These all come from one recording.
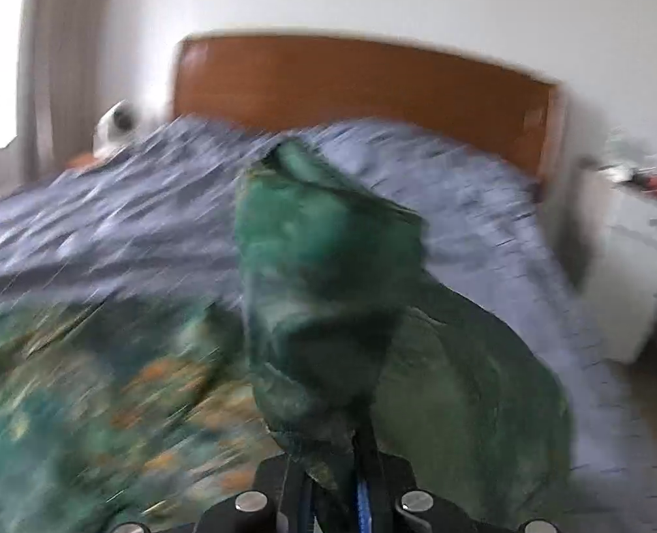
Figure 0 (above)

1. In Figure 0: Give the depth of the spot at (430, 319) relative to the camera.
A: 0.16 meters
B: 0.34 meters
A
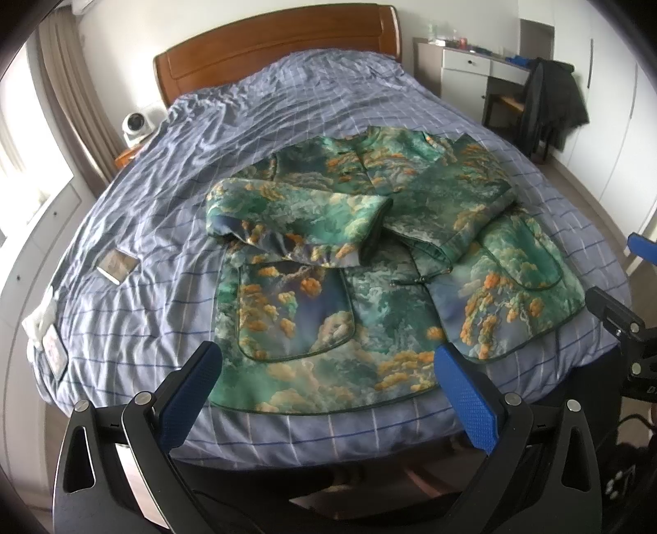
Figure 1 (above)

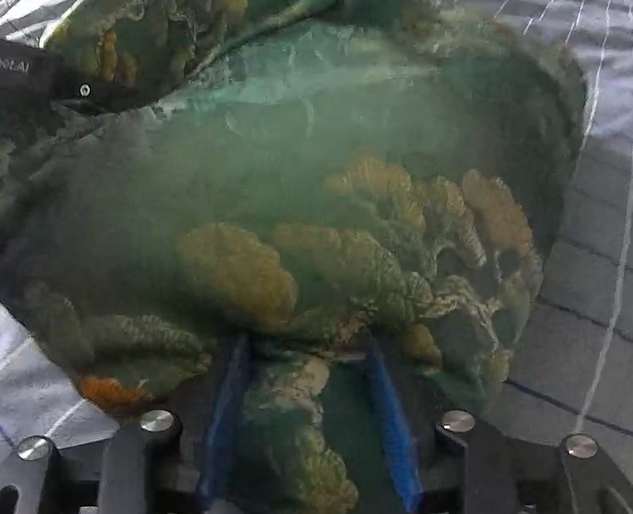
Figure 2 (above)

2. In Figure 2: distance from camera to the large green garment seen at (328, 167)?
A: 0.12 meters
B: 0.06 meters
A
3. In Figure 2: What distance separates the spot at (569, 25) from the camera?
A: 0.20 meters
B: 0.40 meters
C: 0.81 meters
B
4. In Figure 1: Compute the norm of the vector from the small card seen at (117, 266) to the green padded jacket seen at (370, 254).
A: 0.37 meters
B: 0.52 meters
B
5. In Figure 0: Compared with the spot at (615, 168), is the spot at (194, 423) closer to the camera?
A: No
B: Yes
B
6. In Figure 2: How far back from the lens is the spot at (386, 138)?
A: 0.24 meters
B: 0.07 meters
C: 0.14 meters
C
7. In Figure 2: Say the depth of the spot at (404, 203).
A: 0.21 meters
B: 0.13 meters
B
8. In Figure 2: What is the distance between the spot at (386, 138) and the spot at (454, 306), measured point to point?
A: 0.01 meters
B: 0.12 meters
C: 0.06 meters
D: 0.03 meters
C
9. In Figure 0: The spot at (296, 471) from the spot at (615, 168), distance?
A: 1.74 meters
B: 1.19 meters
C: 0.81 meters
A
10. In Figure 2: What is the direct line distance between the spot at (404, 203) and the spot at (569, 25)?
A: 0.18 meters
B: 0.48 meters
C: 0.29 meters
B
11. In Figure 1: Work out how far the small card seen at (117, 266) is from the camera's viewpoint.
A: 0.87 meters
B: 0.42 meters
B
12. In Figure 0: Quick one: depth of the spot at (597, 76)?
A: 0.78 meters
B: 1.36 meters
B
